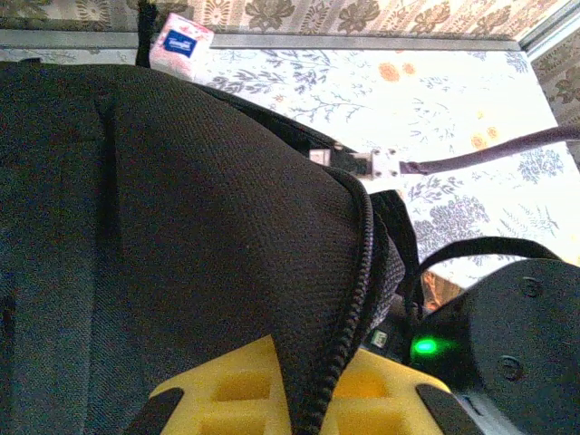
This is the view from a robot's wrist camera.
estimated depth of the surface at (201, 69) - 17 in
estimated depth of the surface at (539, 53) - 28 in
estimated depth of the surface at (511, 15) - 24 in
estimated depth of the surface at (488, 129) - 23 in
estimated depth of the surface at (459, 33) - 25 in
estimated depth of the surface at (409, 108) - 21 in
